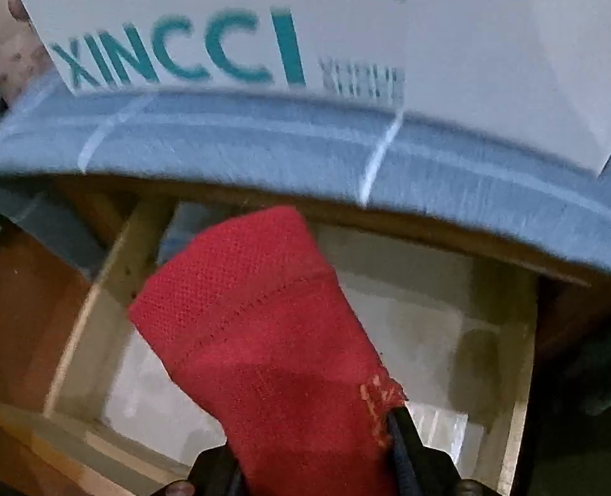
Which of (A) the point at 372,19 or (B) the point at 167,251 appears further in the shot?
(B) the point at 167,251

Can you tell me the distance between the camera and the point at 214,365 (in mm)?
88

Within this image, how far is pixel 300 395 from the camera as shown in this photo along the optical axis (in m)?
0.09

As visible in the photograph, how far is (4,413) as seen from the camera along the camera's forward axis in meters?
0.23

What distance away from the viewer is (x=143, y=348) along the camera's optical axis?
0.36 meters

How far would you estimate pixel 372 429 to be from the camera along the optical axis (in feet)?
0.31

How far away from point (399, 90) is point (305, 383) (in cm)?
10.8

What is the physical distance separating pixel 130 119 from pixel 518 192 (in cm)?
16.9

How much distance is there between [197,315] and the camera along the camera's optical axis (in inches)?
3.56

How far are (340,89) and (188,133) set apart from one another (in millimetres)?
63

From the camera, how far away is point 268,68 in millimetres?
149

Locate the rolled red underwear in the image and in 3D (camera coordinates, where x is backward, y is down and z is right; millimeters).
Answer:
(282, 369), at (-91, 30, -6)

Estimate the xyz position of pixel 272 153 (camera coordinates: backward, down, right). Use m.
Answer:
(-0.134, -0.034, -0.012)

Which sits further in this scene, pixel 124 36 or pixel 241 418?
pixel 124 36

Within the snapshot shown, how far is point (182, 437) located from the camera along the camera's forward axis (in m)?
0.30

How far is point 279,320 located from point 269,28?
0.11 meters

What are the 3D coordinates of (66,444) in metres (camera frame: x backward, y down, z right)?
(-0.221, 0.136, -0.183)

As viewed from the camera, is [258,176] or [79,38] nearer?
[258,176]
